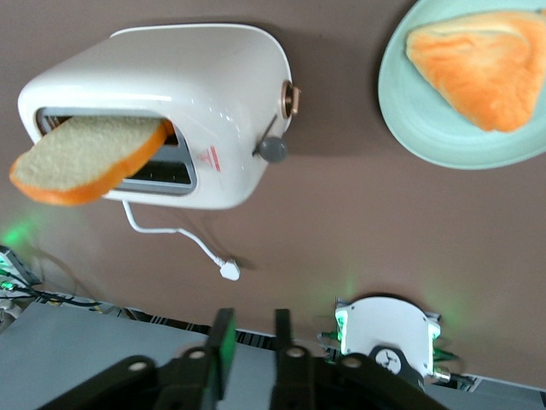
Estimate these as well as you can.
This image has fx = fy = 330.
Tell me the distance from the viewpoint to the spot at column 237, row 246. Roughly 60.2 centimeters from the viewpoint.
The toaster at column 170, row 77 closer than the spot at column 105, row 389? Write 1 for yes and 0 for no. 0
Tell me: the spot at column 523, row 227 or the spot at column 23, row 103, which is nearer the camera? It looks like the spot at column 23, row 103 is nearer.
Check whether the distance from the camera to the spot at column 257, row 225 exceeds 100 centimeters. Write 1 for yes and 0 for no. 0
